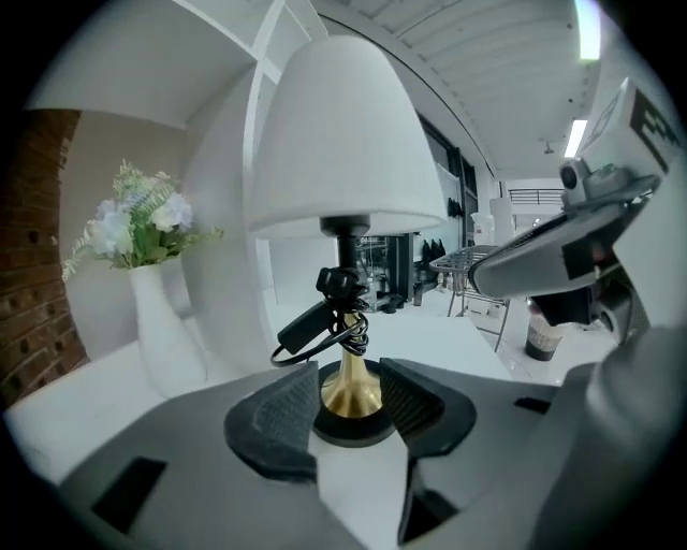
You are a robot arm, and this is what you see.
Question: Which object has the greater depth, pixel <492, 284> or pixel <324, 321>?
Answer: pixel <324, 321>

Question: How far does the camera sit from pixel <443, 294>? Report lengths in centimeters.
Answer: 172 cm

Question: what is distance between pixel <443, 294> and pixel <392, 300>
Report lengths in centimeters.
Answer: 75 cm

